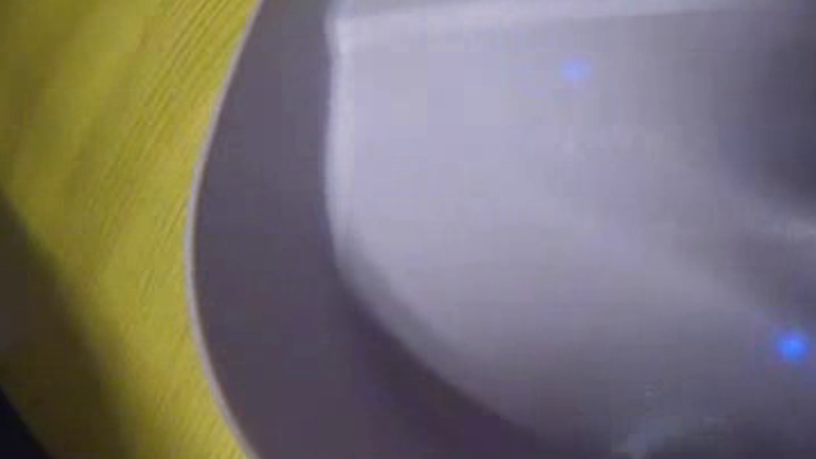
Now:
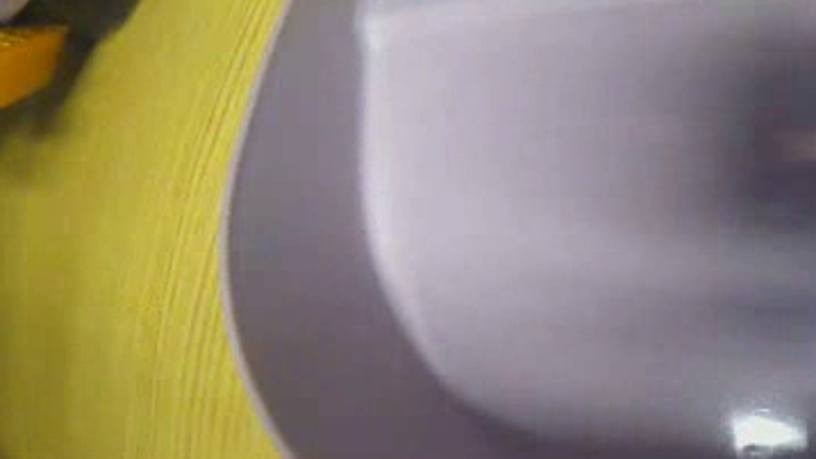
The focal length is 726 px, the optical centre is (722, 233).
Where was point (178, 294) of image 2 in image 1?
[178, 45]
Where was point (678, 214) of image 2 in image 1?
[550, 73]
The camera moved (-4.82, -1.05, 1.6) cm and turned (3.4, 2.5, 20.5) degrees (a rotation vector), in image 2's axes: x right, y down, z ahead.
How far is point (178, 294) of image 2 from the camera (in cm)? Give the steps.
Same point in image 1: (178, 45)
Lens distortion: too large to triangulate
Depth by eye ≈ 16.4 cm
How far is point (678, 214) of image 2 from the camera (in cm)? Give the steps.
Same point in image 1: (550, 73)
Lens distortion: too large to triangulate
Depth by eye ≈ 14.4 cm
